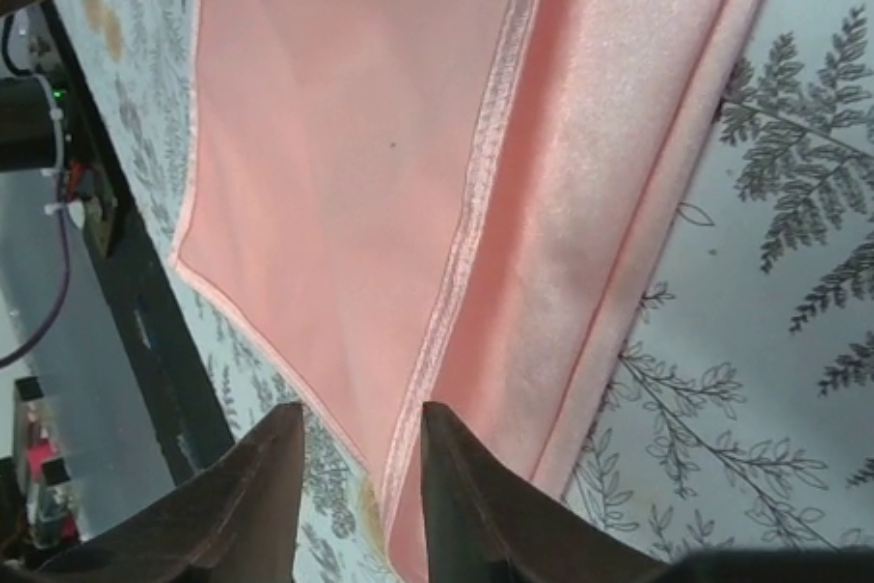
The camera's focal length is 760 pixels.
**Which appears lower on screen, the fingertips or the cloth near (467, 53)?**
the fingertips

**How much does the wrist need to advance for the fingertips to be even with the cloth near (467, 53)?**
10.1 centimetres

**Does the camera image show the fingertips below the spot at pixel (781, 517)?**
no

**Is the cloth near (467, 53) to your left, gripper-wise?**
no

